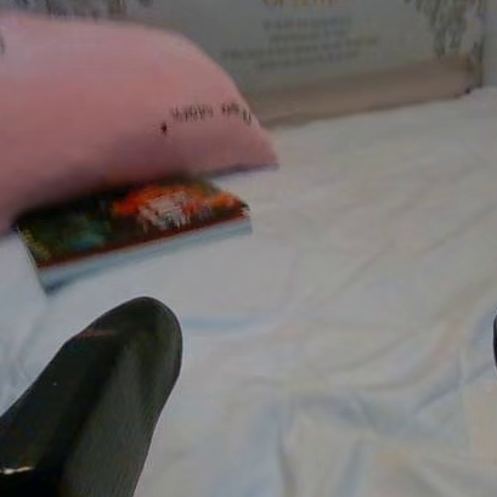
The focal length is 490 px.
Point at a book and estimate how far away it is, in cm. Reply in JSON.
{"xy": [130, 224], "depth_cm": 47.5}
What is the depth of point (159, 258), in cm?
45.0
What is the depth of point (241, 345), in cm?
34.4
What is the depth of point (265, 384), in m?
0.31
